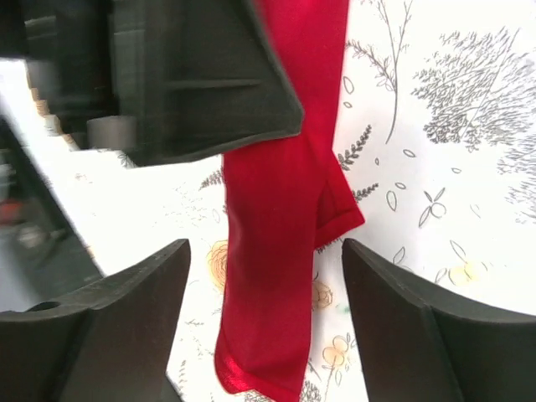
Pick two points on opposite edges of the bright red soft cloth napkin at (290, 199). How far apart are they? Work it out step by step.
Physical size ≈ 6.5 cm
Edge pixels: (226, 197), (355, 202)
Size in pixels = √((355 - 226)² + (202 - 197)²) = 129 px
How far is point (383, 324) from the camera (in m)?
0.096
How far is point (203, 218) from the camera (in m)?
0.214
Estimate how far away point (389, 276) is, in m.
0.098
